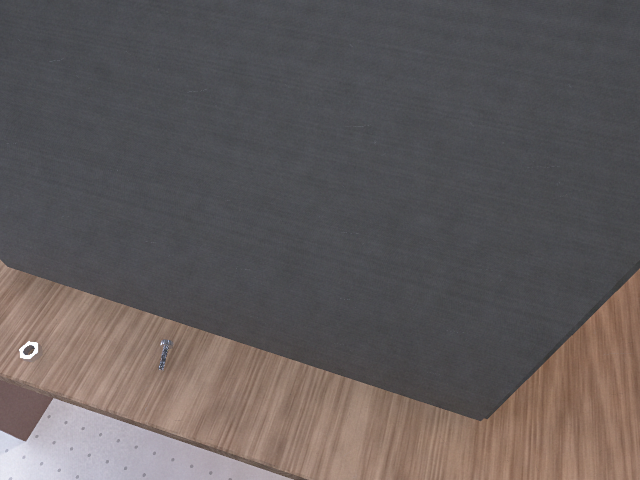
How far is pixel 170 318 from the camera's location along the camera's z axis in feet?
1.518

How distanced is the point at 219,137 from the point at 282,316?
0.180 m

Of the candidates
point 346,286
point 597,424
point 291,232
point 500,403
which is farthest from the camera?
point 597,424

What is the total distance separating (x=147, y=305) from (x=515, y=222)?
0.359 metres

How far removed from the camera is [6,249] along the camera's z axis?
0.461 m

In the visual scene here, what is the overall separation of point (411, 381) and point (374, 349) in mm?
53

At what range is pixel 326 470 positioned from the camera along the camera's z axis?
1.267 feet

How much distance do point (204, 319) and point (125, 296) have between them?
8.6cm

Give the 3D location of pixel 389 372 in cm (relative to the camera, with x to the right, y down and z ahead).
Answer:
(5.7, 10.9, 39.0)

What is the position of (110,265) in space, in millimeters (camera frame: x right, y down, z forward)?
(-180, 22, 406)

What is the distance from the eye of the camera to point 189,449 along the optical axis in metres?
1.082

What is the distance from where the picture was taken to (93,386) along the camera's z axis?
42.8 centimetres

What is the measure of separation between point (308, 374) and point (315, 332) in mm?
77

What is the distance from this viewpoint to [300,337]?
39.3 centimetres

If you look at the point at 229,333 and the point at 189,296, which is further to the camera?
the point at 229,333

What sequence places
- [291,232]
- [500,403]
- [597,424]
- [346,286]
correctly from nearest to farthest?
[291,232] → [346,286] → [500,403] → [597,424]

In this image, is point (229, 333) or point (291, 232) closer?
point (291, 232)

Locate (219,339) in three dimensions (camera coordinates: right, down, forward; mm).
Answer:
(-96, 95, 454)

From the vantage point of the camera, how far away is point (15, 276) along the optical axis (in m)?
0.497

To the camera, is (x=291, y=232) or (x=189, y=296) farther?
(x=189, y=296)

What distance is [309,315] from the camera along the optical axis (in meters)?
0.354

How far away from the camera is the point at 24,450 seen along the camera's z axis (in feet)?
3.553

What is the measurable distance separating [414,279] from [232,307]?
17.7 centimetres
